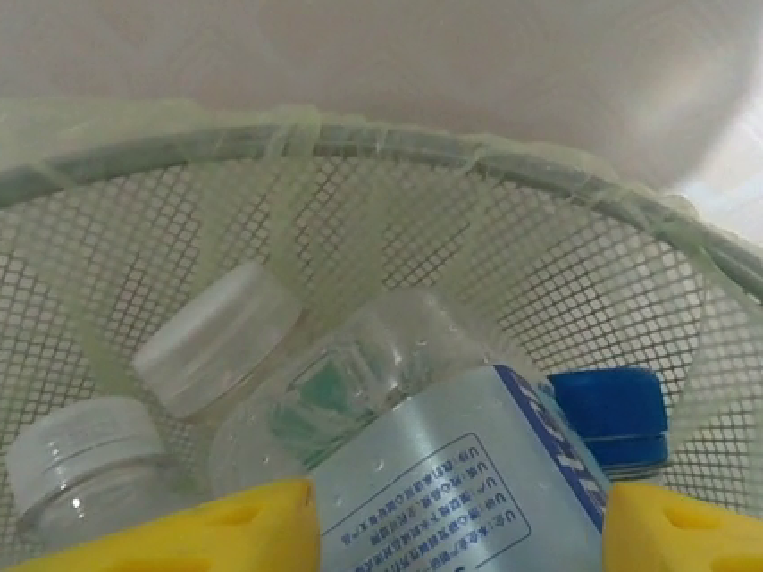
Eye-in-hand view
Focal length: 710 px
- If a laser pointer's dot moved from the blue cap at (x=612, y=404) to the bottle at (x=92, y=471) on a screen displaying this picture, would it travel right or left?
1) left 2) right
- 1)
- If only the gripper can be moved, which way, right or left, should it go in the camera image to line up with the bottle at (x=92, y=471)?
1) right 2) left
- 2)
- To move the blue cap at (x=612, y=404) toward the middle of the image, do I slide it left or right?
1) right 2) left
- 2)
